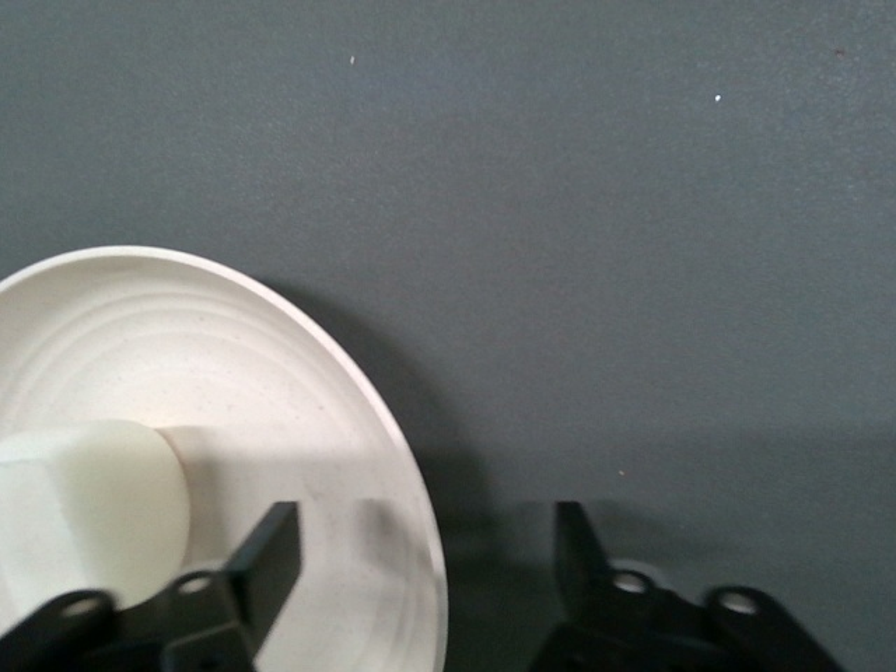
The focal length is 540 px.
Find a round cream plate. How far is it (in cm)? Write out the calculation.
Position in the image: (160, 339)
Edge pixels: (31, 267), (446, 637)
Span in pixels = sqrt((446 - 31)**2 + (637 - 267)**2) = 556 px
Real span ~ 16.6 cm
Distance = focal length * real span / span in pixels = 540 * 16.6 / 556 = 16.1 cm
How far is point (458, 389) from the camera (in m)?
0.166
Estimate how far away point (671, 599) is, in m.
0.112
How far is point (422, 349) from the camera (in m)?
0.168
